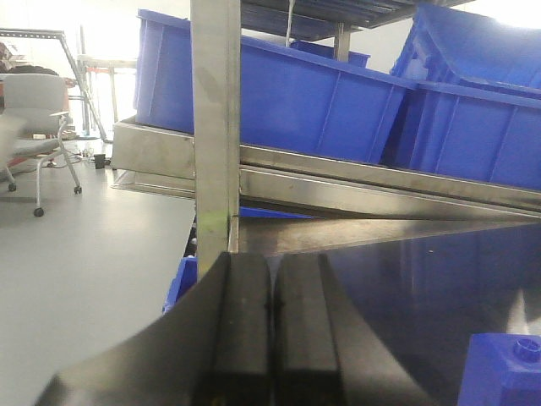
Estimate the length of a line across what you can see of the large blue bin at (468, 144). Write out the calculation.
Real size ≈ 14.2 cm
Opposite edges: (463, 177), (477, 89)
Size in the image = √((477 − 463)² + (177 − 89)²) = 89 px
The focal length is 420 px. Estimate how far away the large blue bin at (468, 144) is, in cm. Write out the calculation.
Distance = focal length × real size / size in the image = 420 × 14.2 / 89 = 67.0 cm
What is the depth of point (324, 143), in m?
0.712
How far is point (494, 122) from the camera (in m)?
0.671
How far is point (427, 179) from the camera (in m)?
0.661
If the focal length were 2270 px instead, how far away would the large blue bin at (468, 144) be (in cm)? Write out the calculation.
Distance = focal length × real size / size in the image = 2270 × 14.2 / 89 = 362.2 cm
